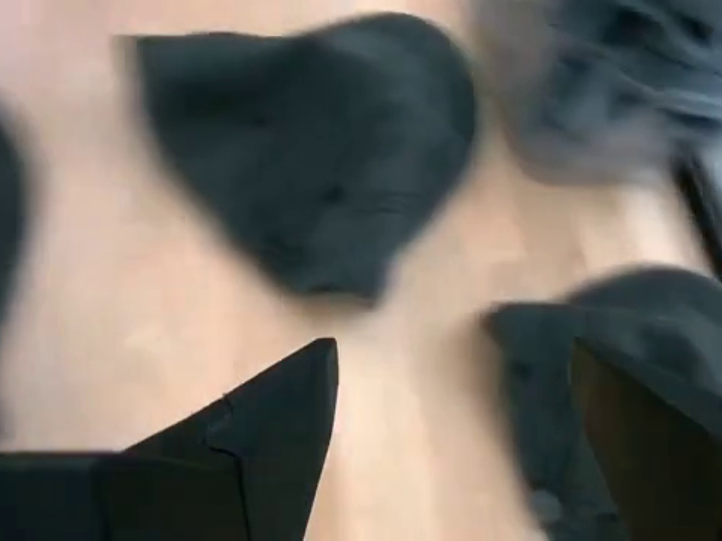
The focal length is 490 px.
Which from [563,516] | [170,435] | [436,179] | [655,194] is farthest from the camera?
[655,194]

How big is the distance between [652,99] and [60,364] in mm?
335

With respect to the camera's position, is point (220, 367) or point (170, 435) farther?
point (220, 367)

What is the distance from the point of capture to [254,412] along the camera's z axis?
0.070 meters

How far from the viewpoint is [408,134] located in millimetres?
269

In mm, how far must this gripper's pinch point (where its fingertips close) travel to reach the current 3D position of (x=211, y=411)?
56

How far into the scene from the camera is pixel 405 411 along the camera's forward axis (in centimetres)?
25.2

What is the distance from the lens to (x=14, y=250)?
23.8 cm

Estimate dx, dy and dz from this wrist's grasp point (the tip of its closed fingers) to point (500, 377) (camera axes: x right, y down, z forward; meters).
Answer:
(0.060, 0.043, 0.161)

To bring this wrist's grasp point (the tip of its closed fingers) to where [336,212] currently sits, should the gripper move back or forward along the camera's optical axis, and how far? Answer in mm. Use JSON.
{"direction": "forward", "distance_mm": 142}

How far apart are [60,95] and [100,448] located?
190mm

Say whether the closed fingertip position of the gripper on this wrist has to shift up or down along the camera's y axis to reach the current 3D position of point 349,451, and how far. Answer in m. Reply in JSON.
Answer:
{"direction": "down", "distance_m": 0.071}

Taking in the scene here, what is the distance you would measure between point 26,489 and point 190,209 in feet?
0.808

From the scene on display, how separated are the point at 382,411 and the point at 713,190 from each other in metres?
0.315

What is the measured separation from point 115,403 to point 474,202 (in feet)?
0.763

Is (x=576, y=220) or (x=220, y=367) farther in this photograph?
(x=576, y=220)

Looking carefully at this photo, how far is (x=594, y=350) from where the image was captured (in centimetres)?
8.8

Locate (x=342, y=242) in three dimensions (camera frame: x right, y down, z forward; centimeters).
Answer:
(-0.9, -1.4, 24.2)

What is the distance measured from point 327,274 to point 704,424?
19.5cm

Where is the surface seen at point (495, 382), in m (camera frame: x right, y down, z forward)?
(0.078, 0.064, 0.269)

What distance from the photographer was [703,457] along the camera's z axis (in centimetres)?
5.8

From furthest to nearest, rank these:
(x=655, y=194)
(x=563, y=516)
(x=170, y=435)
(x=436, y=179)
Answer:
(x=655, y=194) → (x=436, y=179) → (x=563, y=516) → (x=170, y=435)

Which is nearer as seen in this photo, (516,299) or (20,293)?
(20,293)

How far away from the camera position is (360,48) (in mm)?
279

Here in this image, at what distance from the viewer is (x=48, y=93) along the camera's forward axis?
27.4cm

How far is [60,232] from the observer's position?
24.8 cm

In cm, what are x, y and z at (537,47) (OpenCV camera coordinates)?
(11.1, -14.0, 29.0)
